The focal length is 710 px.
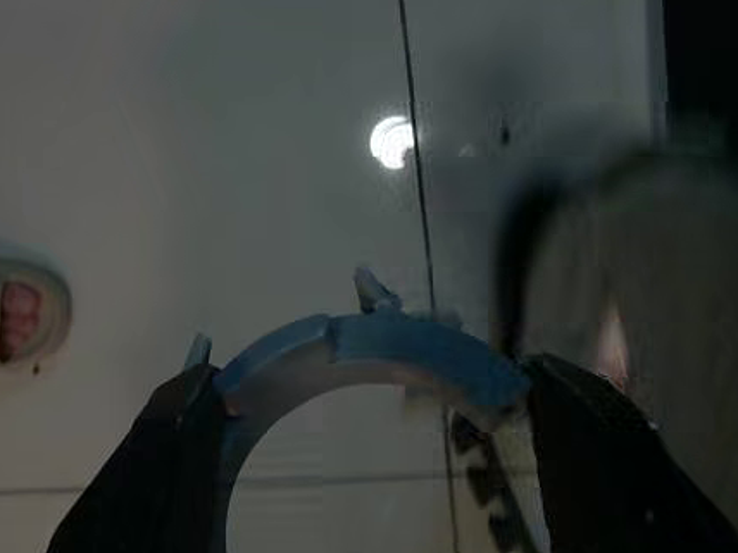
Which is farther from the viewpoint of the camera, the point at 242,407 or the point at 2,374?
the point at 2,374

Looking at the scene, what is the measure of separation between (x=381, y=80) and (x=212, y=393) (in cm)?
52.3

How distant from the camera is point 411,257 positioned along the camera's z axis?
60.4 centimetres

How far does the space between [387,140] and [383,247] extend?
0.090m

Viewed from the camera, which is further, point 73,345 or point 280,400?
point 73,345

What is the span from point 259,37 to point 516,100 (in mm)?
218

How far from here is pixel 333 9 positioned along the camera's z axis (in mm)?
581

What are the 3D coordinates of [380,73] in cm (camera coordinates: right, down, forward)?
(0.9, -16.8, 58.9)

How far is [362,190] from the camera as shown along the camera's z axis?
23.86 inches

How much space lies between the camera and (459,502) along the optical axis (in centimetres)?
66.9

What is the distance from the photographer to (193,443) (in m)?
0.088

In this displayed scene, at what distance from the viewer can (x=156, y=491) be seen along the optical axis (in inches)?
3.02

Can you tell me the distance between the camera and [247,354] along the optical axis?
0.106 meters

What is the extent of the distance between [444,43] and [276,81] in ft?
0.465

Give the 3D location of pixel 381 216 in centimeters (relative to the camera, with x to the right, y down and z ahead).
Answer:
(1.1, -5.1, 60.6)

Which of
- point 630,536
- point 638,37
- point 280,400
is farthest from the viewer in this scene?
point 638,37

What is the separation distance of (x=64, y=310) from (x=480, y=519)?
442 millimetres

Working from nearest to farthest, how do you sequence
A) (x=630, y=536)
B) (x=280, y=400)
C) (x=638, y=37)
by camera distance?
1. (x=630, y=536)
2. (x=280, y=400)
3. (x=638, y=37)

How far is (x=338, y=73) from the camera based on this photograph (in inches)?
23.27

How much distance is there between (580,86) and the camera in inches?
22.07

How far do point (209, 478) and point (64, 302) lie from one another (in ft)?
2.022

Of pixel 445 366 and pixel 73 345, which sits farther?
pixel 73 345

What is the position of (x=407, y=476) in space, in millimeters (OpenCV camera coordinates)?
(36, 190, 667)
